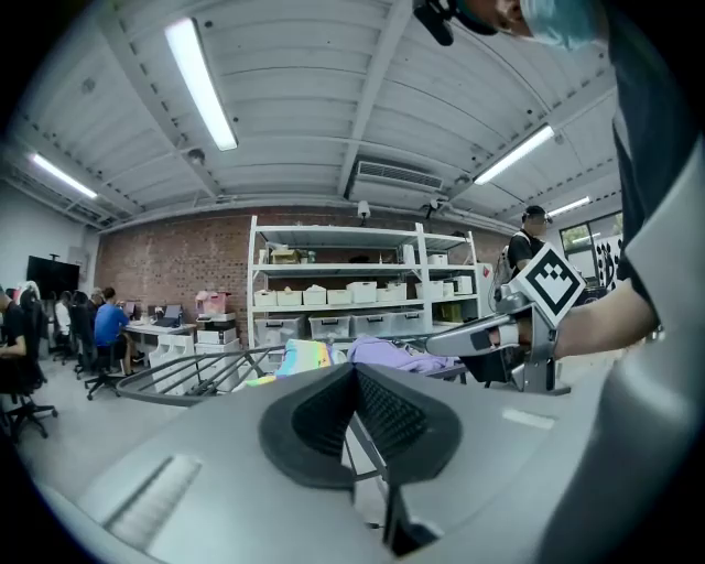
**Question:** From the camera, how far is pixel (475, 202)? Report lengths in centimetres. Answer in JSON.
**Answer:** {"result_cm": 277}

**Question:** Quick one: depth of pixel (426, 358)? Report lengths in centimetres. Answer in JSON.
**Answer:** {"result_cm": 42}

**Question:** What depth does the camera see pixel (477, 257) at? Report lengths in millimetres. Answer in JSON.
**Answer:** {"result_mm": 3053}

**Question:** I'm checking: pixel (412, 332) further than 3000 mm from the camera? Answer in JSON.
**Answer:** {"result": false}

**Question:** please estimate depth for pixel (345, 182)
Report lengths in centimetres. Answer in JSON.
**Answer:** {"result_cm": 218}

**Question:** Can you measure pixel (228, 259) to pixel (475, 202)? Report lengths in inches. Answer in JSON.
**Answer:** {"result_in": 181}

